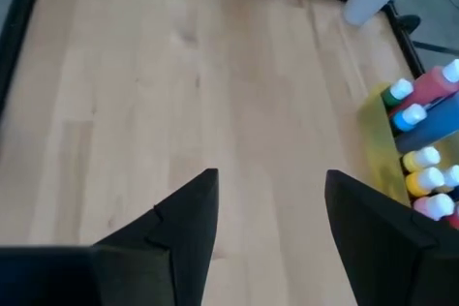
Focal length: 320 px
### Whether the small blue paint bottle seen at (406, 118) is to the gripper's right.
yes

### Report the distance the small blue paint bottle seen at (406, 118) lies ahead of the fingertips along the gripper's heading. (Unit: cm) Just the number.
35.8

